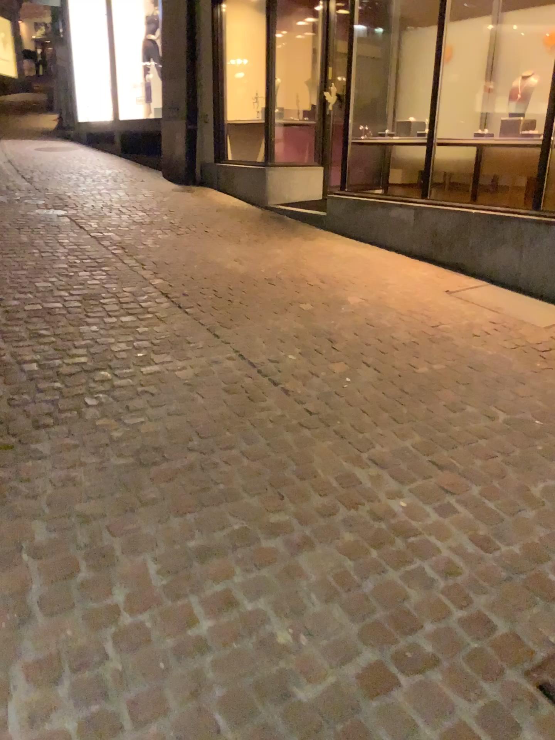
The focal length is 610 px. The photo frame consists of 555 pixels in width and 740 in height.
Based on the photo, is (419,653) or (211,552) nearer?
(419,653)

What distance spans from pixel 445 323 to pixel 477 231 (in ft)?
4.85

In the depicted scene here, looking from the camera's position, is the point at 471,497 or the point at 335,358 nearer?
the point at 471,497

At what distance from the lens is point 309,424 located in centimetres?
260

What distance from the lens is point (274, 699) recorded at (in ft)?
4.57

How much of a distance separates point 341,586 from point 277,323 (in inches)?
83.8

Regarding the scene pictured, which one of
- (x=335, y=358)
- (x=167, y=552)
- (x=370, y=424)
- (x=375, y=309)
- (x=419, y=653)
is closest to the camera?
(x=419, y=653)

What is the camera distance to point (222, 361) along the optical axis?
3.13m

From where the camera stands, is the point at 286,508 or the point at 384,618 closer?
the point at 384,618

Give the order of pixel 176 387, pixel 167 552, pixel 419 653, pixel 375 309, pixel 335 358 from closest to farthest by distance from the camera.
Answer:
pixel 419 653 → pixel 167 552 → pixel 176 387 → pixel 335 358 → pixel 375 309

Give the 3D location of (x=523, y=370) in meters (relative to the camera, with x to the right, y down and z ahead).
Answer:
(1.30, 0.04, 3.24)

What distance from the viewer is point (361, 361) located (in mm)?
3238

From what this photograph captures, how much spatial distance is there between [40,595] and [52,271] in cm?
309

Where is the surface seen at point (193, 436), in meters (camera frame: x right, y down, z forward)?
(-0.33, 0.30, 2.43)

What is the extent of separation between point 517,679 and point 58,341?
8.43ft

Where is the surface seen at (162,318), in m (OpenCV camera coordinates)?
(-0.68, -0.26, 3.63)

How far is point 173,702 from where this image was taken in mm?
1370

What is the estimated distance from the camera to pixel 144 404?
2631 millimetres

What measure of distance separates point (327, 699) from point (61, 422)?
152cm

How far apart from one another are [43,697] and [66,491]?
30.2 inches

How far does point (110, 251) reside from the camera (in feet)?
15.9

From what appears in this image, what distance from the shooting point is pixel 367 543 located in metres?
1.92

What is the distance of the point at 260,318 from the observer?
12.3 feet
